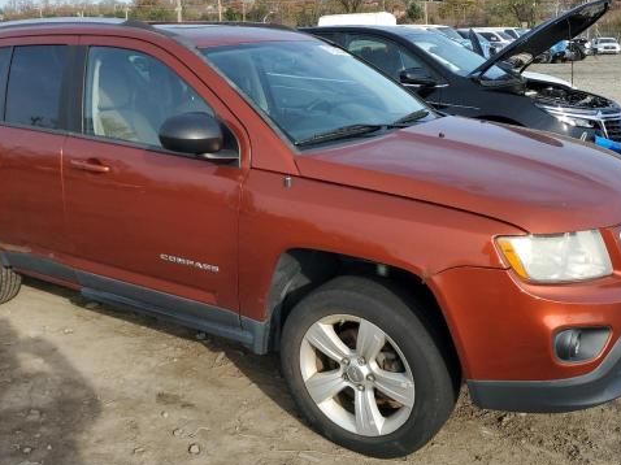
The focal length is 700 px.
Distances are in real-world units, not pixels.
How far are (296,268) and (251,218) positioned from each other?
0.99ft

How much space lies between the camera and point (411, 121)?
12.2ft

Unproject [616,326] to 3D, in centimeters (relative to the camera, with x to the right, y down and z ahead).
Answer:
(112, 35, 260)

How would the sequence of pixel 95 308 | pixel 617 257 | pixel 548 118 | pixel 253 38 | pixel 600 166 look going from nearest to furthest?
1. pixel 617 257
2. pixel 600 166
3. pixel 253 38
4. pixel 95 308
5. pixel 548 118

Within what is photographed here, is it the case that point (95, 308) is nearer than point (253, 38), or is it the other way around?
point (253, 38)

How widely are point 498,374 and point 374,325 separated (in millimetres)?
506

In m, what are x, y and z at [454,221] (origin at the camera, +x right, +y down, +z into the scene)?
(0.53, -0.04, 2.60)

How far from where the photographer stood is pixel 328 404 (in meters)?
3.12

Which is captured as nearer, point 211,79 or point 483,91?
point 211,79

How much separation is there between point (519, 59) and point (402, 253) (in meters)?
5.13

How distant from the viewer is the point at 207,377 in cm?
378

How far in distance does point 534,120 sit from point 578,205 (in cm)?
358

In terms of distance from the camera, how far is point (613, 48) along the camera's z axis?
154ft

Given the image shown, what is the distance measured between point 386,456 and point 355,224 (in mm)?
1041

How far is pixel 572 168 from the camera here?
3.04 metres

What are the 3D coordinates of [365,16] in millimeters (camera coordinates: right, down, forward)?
(1629, -6409, 20699)

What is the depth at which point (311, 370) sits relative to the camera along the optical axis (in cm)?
311

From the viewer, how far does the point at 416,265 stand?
2627 mm

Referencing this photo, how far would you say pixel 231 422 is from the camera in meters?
3.34

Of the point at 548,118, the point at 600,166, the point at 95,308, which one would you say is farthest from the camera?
the point at 548,118

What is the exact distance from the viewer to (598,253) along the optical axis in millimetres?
2621

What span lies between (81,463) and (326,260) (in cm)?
140
